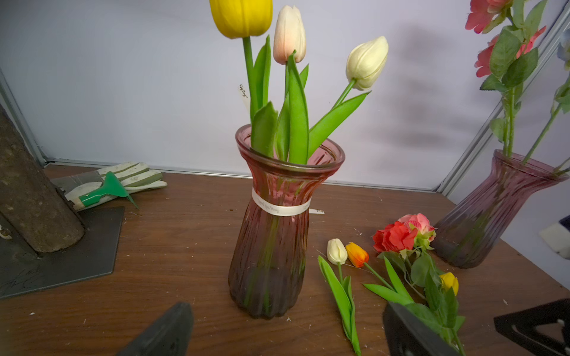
- Looking at the picture, what's the actual width of the cream tulip @ (x=367, y=57)?
A. 0.06 m
B. 0.03 m
- B.
- Order the pale tulip @ (x=337, y=255) and the yellow tulip @ (x=242, y=17) by distance to the camera: which is closest?
A. the yellow tulip
B. the pale tulip
- A.
- which of the cream tulip @ (x=367, y=57) and the orange tulip @ (x=359, y=256) does the camera see from farther away
A. the cream tulip
B. the orange tulip
- B.
